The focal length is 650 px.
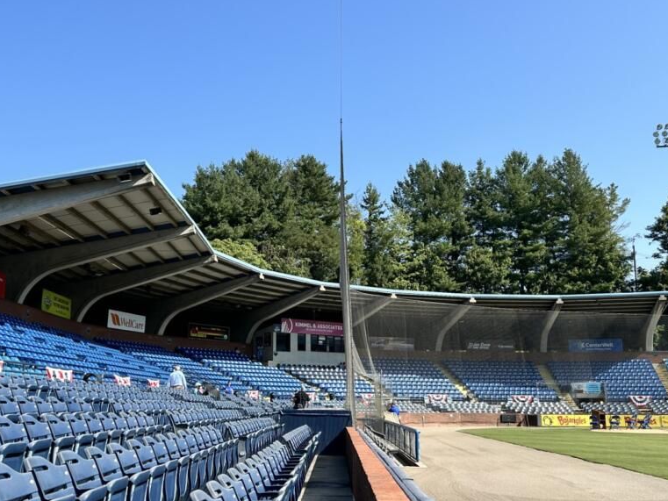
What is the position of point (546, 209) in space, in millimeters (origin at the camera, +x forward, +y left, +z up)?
(68696, -22014, 4306)

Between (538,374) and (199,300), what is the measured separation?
966 inches

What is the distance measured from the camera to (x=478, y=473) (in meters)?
15.7

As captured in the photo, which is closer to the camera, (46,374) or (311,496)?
(311,496)

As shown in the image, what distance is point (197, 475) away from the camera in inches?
304

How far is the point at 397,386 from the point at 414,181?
3491cm

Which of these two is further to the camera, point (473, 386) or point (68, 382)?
point (473, 386)

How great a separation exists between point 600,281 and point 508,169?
15416mm

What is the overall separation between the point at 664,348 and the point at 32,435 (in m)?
48.7

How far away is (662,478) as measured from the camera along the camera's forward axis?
14.6 metres

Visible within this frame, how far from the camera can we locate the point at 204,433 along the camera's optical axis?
9.78 metres

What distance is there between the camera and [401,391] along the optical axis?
4171 cm

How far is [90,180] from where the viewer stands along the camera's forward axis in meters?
20.4

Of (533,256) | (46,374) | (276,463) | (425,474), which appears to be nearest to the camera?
(276,463)

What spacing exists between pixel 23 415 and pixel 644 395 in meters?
43.8

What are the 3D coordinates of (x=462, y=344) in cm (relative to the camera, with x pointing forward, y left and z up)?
(4703, -914, -674)

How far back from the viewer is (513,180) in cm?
6987

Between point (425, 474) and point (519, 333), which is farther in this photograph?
point (519, 333)

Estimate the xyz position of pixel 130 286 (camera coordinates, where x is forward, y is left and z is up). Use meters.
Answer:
(32.04, 10.31, -1.82)

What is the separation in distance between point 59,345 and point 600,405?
33866 mm

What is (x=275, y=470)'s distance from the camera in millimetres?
7726

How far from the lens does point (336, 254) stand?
65017mm

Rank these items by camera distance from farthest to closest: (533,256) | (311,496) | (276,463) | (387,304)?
(533,256), (387,304), (311,496), (276,463)
